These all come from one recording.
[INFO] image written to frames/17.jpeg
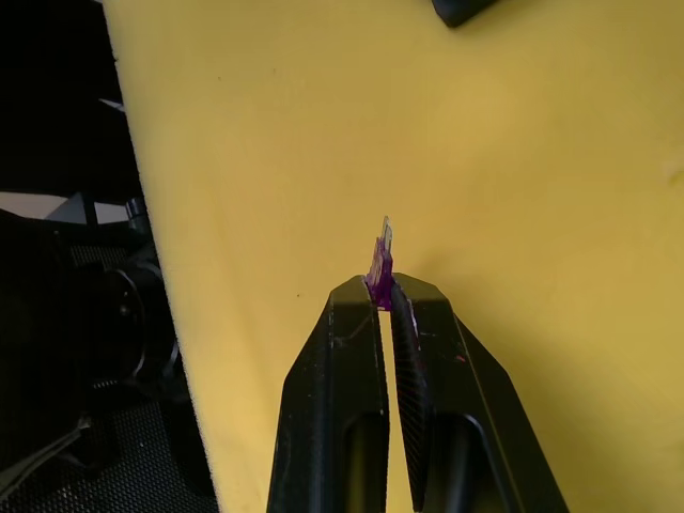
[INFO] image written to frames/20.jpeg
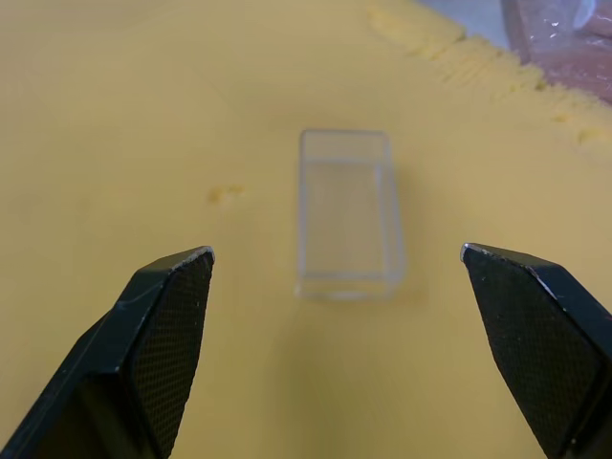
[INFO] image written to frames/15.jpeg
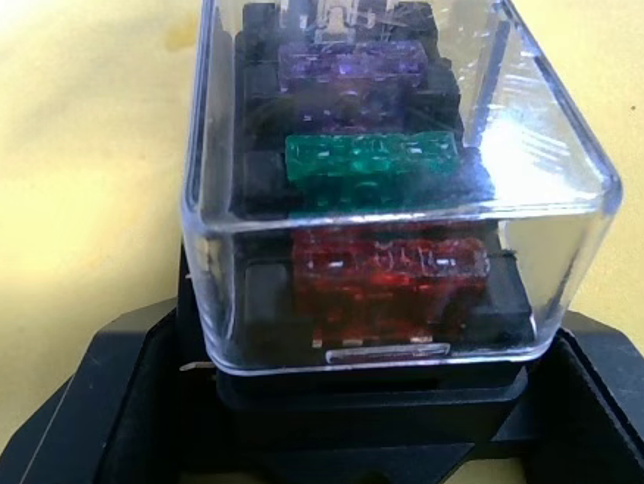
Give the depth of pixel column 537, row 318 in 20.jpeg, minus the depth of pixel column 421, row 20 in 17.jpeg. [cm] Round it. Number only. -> -5
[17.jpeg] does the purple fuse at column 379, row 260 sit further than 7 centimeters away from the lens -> Yep
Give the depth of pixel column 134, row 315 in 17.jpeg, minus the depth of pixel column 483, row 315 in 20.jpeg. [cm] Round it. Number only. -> 19
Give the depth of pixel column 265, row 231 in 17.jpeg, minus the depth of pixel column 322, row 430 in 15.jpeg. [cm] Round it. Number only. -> 8
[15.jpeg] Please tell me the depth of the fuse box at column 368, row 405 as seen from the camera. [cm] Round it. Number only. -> 7
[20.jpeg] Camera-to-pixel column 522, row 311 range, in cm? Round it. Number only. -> 7
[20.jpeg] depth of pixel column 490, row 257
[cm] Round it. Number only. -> 9
